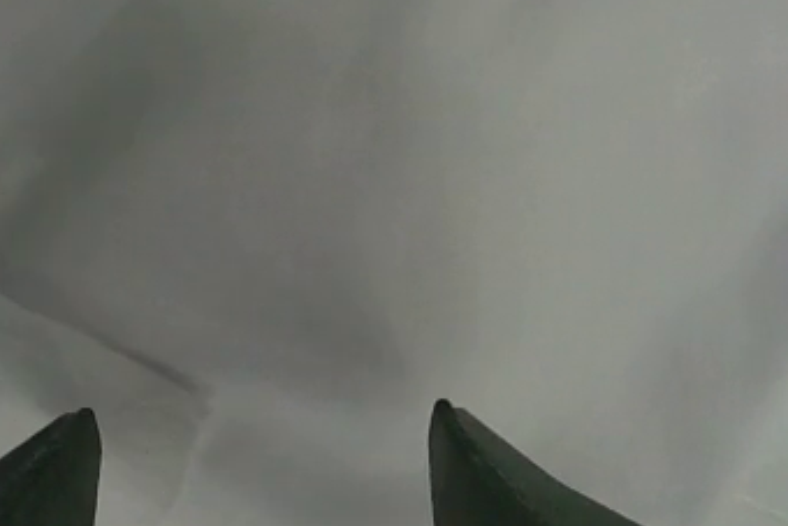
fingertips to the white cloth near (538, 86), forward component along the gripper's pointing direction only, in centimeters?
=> 4.4cm
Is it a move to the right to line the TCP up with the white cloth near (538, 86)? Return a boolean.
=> true
